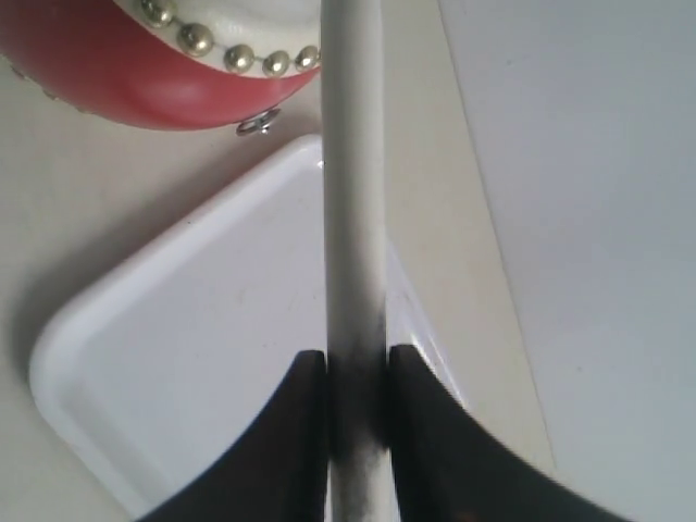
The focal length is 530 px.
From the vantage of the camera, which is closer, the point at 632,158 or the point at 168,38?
the point at 168,38

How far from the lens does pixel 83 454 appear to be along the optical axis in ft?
0.705

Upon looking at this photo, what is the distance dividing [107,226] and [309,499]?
0.183 m

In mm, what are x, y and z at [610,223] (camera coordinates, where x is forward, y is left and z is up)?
(376, -184, 11)

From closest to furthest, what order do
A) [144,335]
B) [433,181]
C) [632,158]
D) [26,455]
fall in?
[26,455] → [144,335] → [632,158] → [433,181]

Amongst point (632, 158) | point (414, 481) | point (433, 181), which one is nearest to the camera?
point (414, 481)

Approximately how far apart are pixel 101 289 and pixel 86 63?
3.69 inches

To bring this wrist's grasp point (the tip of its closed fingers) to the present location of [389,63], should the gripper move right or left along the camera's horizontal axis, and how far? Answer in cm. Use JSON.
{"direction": "right", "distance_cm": 2.8}

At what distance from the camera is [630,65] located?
328 millimetres

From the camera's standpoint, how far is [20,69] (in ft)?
0.616

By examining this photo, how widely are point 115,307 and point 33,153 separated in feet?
0.224

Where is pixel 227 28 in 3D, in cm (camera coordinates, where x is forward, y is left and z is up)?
(15.2, 3.3, 6.0)

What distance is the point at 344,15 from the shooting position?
0.337 feet

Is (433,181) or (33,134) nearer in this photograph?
(33,134)

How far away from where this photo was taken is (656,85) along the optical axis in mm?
322

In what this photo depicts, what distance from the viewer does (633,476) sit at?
450mm

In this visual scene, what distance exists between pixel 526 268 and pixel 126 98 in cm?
34.9

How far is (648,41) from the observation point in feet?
1.036

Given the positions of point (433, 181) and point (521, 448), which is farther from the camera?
point (521, 448)

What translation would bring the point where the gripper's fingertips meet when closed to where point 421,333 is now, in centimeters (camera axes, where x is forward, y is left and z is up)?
(24.6, -5.0, -3.0)

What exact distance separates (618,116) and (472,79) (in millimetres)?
107

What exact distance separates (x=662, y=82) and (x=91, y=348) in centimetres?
33.6

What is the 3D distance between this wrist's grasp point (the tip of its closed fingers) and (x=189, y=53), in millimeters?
103

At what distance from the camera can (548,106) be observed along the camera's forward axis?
1.223 ft

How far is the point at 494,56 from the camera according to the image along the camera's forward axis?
1.264 ft

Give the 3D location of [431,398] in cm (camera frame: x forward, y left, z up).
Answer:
(9.2, -1.5, -2.7)

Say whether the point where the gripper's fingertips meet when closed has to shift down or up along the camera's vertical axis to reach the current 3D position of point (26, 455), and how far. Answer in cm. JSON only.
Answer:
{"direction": "down", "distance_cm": 4.8}
